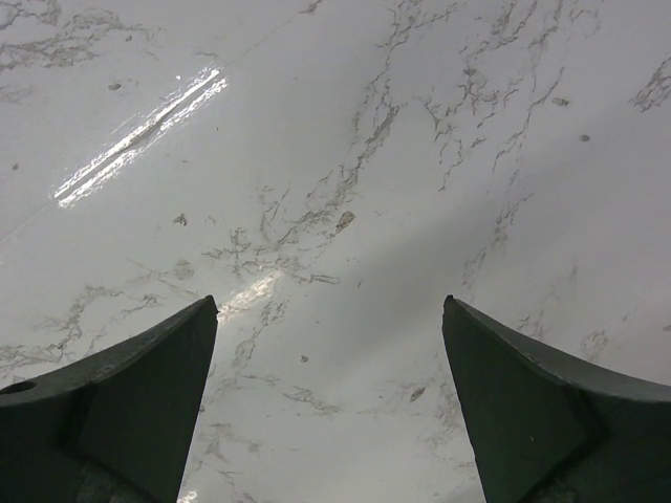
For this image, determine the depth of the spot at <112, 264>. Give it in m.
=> 0.258 meters.
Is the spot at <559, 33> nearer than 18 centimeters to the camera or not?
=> No.
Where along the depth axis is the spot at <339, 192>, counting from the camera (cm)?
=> 25.0 centimeters.
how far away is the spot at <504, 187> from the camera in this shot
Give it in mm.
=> 250 millimeters.
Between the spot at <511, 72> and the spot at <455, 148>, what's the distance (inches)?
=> 2.1 inches.
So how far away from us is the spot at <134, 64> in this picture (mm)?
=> 233 millimeters.
